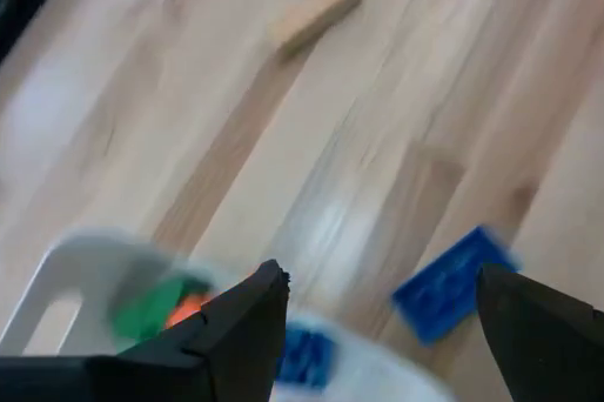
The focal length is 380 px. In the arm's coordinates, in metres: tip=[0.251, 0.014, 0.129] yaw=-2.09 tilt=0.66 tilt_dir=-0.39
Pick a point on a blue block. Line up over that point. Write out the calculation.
Blue block: pixel (449, 282)
Spot straight below the gripper: (384, 310)
Offset right in the image: about 0.036 m
Offset up in the image: about 0.012 m
Image right, in the arm's axes = (cos(yaw), sin(yaw)) = (cos(-2.09), sin(-2.09)) = (-0.496, -0.868)
Image up, in the arm's axes = (-sin(yaw), cos(yaw)) = (0.868, -0.496)
Move = offset right * image right + offset up * image up = 0.036 * (-0.496, -0.868) + 0.012 * (0.868, -0.496) = (-0.007, -0.037) m
Goal = tip + move = (0.251, 0.014) + (-0.007, -0.037) = (0.244, -0.023) m
Distance to move = sqrt((-0.007)^2 + (-0.037)^2) = 0.038 m
Lined up already (within 0.02 m)? 0.038 >= 0.02, so no
